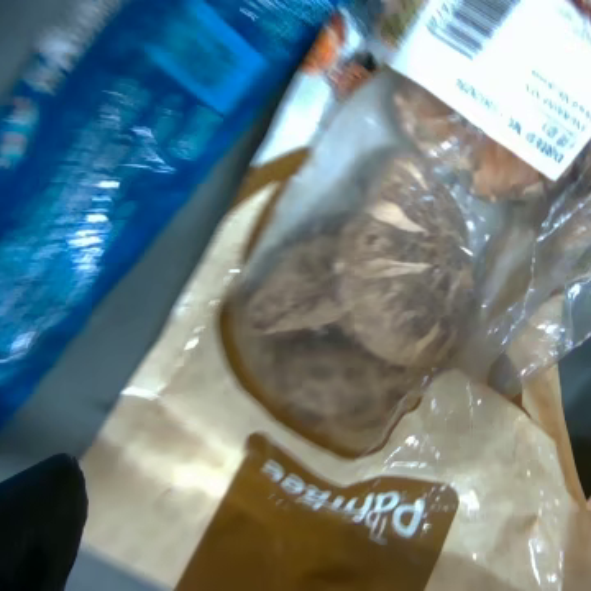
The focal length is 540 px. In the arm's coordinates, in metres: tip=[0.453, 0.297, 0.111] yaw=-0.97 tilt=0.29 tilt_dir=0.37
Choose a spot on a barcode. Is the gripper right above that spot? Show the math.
Barcode: pixel (465, 23)
Going straight down, the gripper lands at: (340, 382)
Gap right in the image: about 0.028 m
Gap up in the image: about 0.091 m
Image right, in the arm's axes = (cos(yaw), sin(yaw)) = (cos(-0.97), sin(-0.97)) = (0.565, -0.825)
Image up, in the arm's axes = (-sin(yaw), cos(yaw)) = (0.825, 0.565)
Move = gap right * image right + gap up * image up = 0.028 * (0.565, -0.825) + 0.091 * (0.825, 0.565) = (0.091, 0.028) m
New position = tip + move = (0.453, 0.297) + (0.091, 0.028) = (0.544, 0.325) m
Distance to move = sqrt(0.091^2 + 0.028^2) = 0.095 m
Lined up (within 0.02 m)? 0.095 >= 0.02, so no
